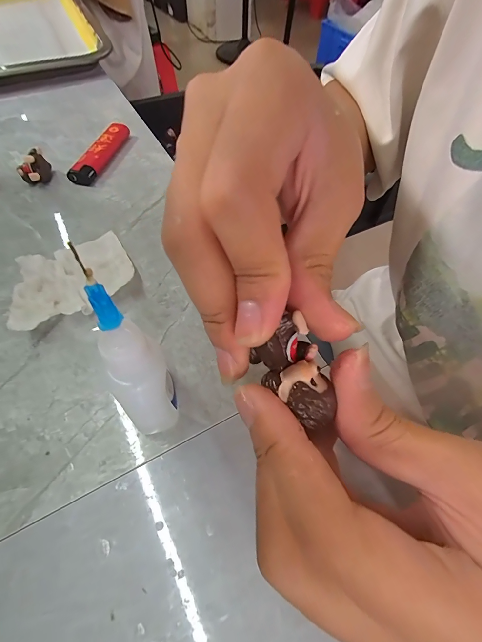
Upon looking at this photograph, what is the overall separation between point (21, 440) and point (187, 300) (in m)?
0.108

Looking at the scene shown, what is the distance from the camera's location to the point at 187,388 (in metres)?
0.155

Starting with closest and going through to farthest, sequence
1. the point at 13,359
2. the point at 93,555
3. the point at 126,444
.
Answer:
1. the point at 93,555
2. the point at 126,444
3. the point at 13,359

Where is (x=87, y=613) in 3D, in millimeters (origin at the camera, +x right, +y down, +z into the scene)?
(-56, 107, 108)

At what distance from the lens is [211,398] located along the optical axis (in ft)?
0.502

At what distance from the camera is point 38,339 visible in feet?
0.547

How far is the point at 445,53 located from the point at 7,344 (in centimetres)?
29.1

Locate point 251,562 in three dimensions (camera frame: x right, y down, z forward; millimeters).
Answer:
(4, 95, 118)

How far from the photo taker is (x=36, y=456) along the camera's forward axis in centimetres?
13.5

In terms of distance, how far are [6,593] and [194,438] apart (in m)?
0.086

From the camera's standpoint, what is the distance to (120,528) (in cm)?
12.2

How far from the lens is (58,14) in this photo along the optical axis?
0.505 metres

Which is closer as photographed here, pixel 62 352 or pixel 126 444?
pixel 126 444

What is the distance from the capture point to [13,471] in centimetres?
13.1

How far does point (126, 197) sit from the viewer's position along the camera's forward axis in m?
0.236

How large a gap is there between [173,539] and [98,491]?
0.038 meters

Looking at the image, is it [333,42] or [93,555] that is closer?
[93,555]

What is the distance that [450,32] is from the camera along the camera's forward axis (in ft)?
0.560

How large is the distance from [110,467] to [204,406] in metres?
0.049

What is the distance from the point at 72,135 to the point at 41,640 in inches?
13.57

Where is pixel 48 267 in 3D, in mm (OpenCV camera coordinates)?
(-119, -33, 186)

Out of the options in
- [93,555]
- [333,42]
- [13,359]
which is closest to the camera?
[93,555]

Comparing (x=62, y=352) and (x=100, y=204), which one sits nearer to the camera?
(x=62, y=352)
